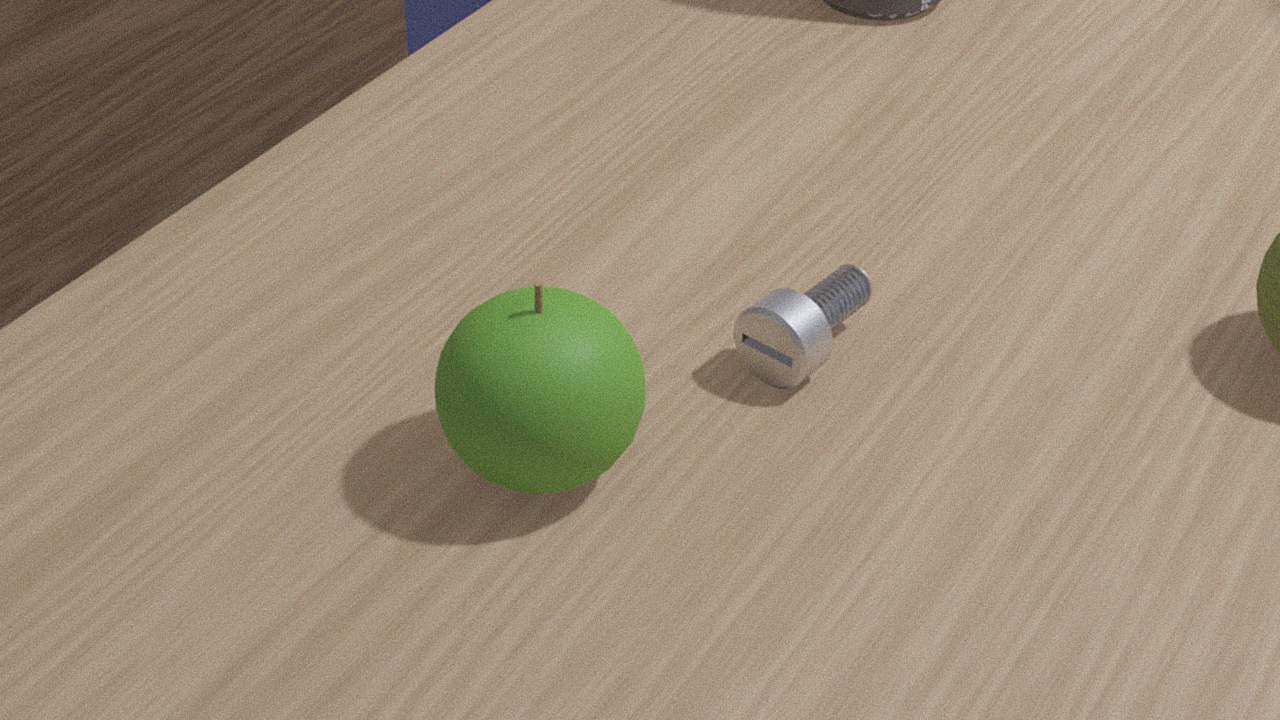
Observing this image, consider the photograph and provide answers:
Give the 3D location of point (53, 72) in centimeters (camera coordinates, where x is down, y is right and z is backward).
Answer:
(-16.1, -32.9, -106.1)

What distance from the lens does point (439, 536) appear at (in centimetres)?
57.2

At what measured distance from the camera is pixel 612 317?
1.885 feet

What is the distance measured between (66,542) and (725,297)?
24.0 cm

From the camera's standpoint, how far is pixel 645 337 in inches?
25.66

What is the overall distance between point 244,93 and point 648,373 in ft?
2.145

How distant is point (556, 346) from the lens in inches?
21.79

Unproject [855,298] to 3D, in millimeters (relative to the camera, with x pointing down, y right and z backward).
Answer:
(-21, 73, -641)

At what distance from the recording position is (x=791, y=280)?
680mm

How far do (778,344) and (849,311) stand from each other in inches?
1.49

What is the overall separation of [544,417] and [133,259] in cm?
21.1

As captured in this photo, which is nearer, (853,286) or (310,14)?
(853,286)

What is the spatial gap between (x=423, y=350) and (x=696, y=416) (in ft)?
0.321

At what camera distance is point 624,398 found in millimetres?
562

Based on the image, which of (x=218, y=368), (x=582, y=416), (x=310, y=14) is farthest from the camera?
(x=310, y=14)

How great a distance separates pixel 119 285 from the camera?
67.0 cm

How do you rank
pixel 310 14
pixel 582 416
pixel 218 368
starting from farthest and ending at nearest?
pixel 310 14, pixel 218 368, pixel 582 416

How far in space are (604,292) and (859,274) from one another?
0.301 ft

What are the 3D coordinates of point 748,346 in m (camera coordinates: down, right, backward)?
(-0.004, 0.036, -0.627)

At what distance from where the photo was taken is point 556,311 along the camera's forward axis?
563 millimetres

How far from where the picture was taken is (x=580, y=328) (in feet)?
1.836

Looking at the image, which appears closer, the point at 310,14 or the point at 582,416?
the point at 582,416
